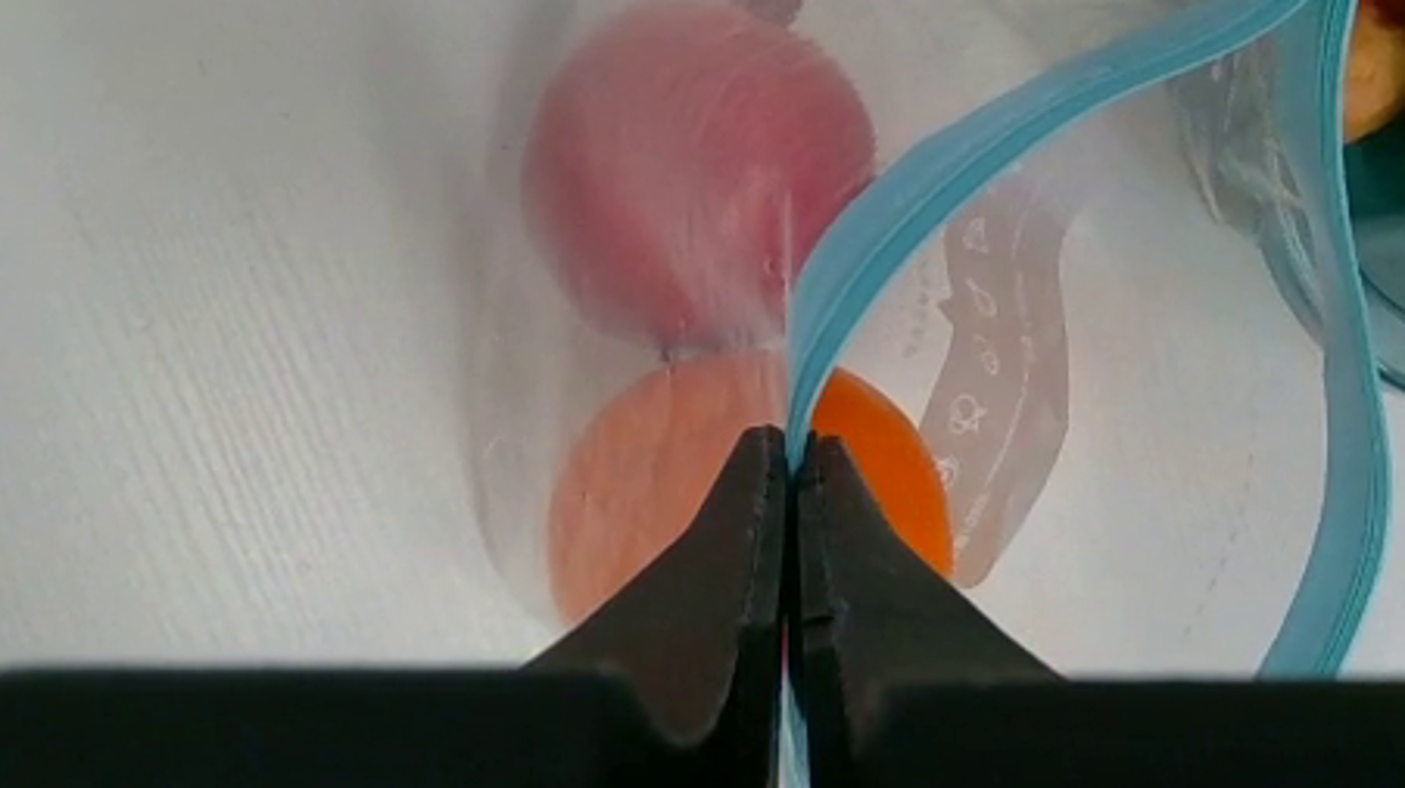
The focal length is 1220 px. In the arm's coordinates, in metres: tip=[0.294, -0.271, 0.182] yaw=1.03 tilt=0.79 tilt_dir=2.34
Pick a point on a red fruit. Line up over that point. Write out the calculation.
Red fruit: at (699, 144)
Where the gripper would land: (657, 326)
Offset right in the picture: about 0.008 m
Offset up in the picture: about 0.042 m
Picture right, in the arm's axes = (cos(yaw), sin(yaw)) = (cos(1.03), sin(1.03)) = (0.515, 0.857)
Picture up, in the arm's axes = (-sin(yaw), cos(yaw)) = (-0.857, 0.515)
Move = offset right * picture right + offset up * picture up = 0.008 * (0.515, 0.857) + 0.042 * (-0.857, 0.515) = (-0.032, 0.028) m
Target = tip + move = (0.294, -0.271) + (-0.032, 0.028) = (0.262, -0.243) m
Distance to move = sqrt((-0.032)^2 + 0.028^2) = 0.043 m
Lined up before the move (within 0.02 m)? 0.043 >= 0.02, so no
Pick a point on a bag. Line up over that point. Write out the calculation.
Bag: at (1023, 291)
Where the gripper would land: (657, 326)
Offset right in the picture: about 0.103 m
Offset up in the picture: about 0.005 m
Picture right, in the arm's axes = (cos(yaw), sin(yaw)) = (cos(1.03), sin(1.03)) = (0.515, 0.857)
Picture up, in the arm's axes = (-sin(yaw), cos(yaw)) = (-0.857, 0.515)
Move = offset right * picture right + offset up * picture up = 0.103 * (0.515, 0.857) + 0.005 * (-0.857, 0.515) = (0.049, 0.091) m
Target = tip + move = (0.294, -0.271) + (0.049, 0.091) = (0.343, -0.180) m
Distance to move = sqrt(0.049^2 + 0.091^2) = 0.103 m
Lined up before the move (within 0.02 m)? 0.103 >= 0.02, so no
